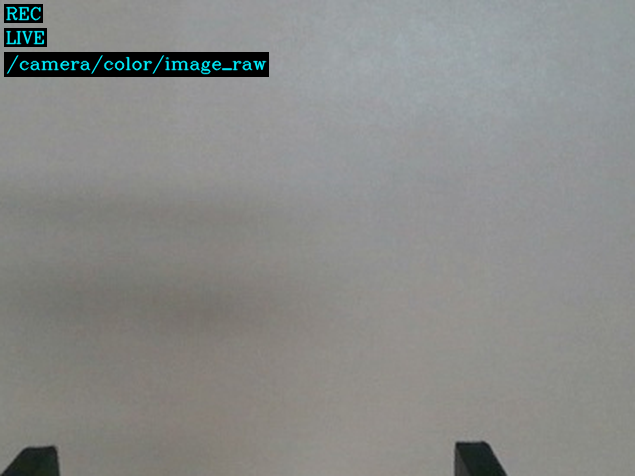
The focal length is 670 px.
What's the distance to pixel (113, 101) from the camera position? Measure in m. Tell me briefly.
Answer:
The camera sees pixel (113, 101) at a depth of 0.596 meters.
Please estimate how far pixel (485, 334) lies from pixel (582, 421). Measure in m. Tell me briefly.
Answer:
Taking depth into account, pixel (485, 334) and pixel (582, 421) are 0.131 meters apart.
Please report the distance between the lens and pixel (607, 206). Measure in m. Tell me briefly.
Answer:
Pixel (607, 206) sits 0.620 meters from the camera.
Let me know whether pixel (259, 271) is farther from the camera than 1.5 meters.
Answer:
No.
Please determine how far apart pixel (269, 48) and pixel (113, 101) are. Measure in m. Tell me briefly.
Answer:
The direct distance between pixel (269, 48) and pixel (113, 101) works out to 0.148 meters.
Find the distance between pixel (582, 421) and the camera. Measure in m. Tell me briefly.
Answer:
From where the picture was taken, pixel (582, 421) is about 0.657 meters away.
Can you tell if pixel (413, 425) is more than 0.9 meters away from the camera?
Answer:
No.
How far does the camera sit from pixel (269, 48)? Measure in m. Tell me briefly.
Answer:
Measured from the camera, pixel (269, 48) is 0.590 meters away.
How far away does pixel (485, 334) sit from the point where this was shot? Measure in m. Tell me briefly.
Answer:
The camera sees pixel (485, 334) at a depth of 0.640 meters.
